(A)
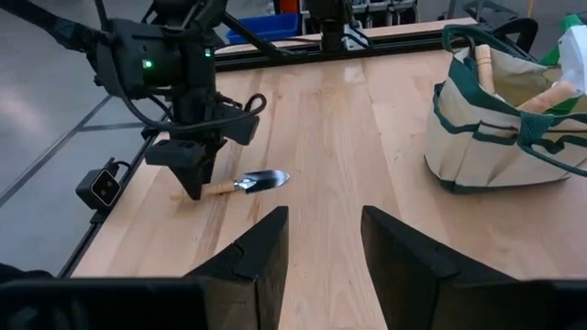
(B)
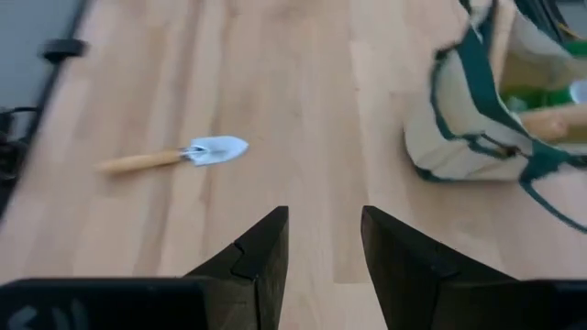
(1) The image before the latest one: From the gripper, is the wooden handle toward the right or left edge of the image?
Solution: right
